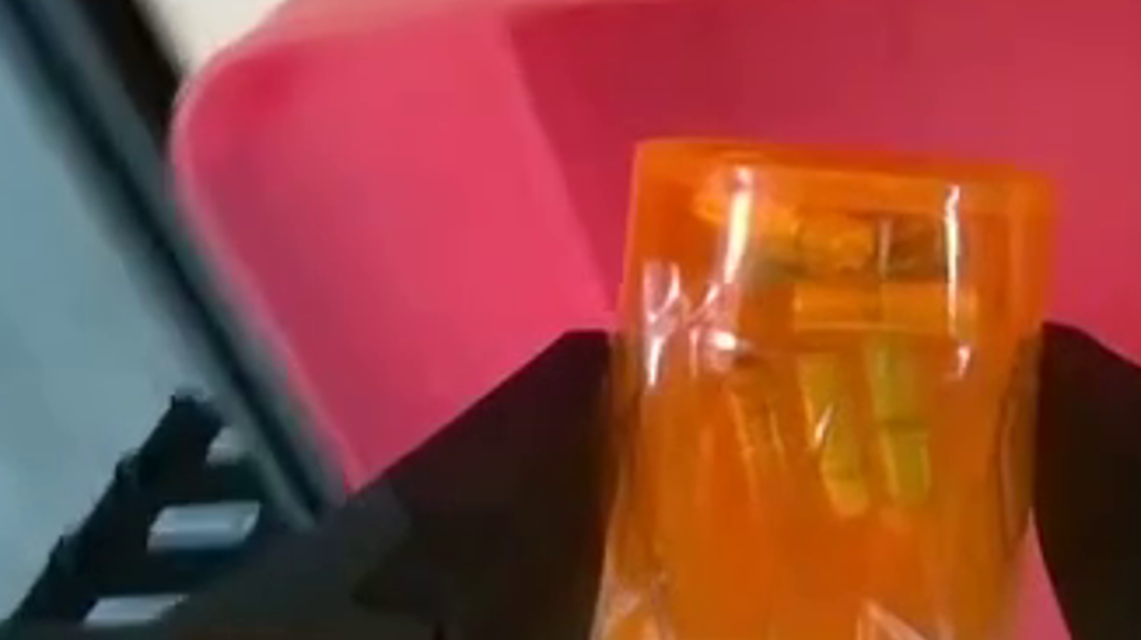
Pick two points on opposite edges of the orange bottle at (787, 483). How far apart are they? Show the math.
Real size ≈ 3.4 cm
Opposite edges: (618, 475), (1030, 496)
Apparent size = √((1030 − 618)² + (496 − 475)²) = 413 px
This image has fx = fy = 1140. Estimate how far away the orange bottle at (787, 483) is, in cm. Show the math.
Distance from the camera = focal length × real size / apparent size = 1140 × 3.4 / 413 = 9.4 cm
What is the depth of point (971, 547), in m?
0.092
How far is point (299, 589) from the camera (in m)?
0.061
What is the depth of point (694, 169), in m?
0.093
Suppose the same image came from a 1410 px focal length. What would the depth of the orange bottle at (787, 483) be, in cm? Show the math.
Distance from the camera = focal length × real size / apparent size = 1410 × 3.4 / 413 = 11.6 cm
